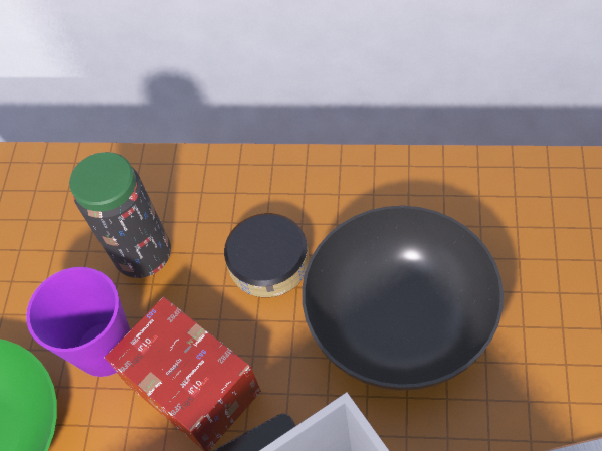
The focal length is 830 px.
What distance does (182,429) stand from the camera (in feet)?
2.476

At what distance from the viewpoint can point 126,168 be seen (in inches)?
29.98

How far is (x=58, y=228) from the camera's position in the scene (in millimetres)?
914

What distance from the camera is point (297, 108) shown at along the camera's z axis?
1146 mm

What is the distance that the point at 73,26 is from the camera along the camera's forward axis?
1037mm

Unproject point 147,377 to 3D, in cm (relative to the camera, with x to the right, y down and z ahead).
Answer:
(-13.7, 13.6, 74.0)

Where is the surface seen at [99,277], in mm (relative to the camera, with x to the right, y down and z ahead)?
(-186, 49, 771)

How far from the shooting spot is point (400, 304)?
0.827 m

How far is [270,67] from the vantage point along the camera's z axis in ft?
3.531

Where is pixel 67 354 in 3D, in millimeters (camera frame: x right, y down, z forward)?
(-207, 114, 738)

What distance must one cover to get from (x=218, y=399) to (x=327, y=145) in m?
0.340

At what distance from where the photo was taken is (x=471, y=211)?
0.878 meters

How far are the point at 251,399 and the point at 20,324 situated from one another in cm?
26.0

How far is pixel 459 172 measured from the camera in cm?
90.4
